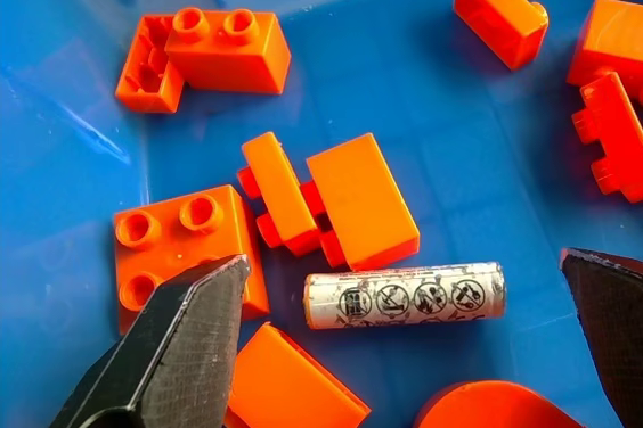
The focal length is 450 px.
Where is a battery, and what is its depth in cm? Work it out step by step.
Pixel: (467, 290)
Edge pixels: (303, 303), (505, 289)
Size in the image = sqrt((505 - 303)^2 + (303 - 289)^2) = 202 px
Real size ≈ 4.7 cm
Depth = focal length * real size / size in the image = 450 * 4.7 / 202 = 10.5 cm
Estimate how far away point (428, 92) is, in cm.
13.7
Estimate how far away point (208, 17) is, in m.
0.129
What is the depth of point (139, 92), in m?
0.131
